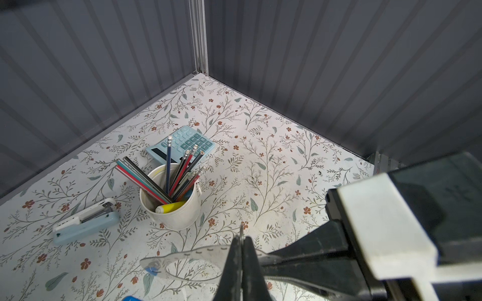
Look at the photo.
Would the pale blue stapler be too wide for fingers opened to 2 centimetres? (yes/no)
yes
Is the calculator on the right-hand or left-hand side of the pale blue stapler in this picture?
right
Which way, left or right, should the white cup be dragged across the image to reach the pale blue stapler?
left
